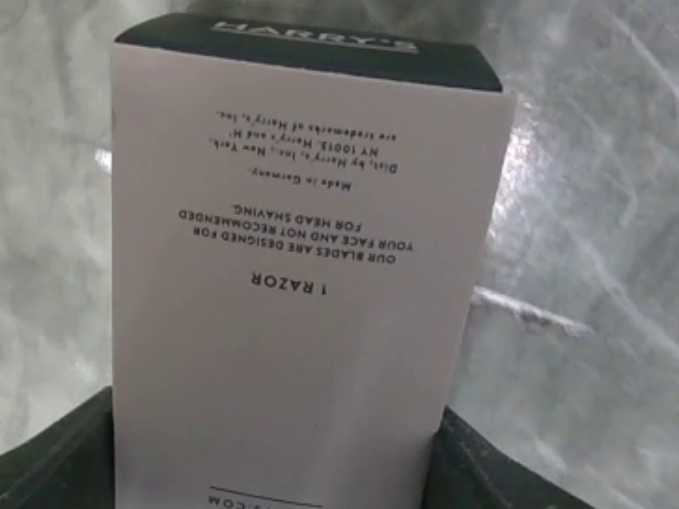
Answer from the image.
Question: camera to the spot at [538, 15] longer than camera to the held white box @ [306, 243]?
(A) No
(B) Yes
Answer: (B) Yes

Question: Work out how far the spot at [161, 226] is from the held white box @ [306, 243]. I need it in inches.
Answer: 0.8 in

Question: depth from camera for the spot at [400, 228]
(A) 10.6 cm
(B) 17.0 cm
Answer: (A) 10.6 cm

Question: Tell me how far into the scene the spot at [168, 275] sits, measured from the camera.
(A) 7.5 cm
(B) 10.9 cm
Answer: (B) 10.9 cm

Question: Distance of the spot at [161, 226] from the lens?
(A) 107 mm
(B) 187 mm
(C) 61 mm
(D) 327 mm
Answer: (A) 107 mm

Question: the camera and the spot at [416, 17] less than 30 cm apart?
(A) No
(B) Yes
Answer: (B) Yes

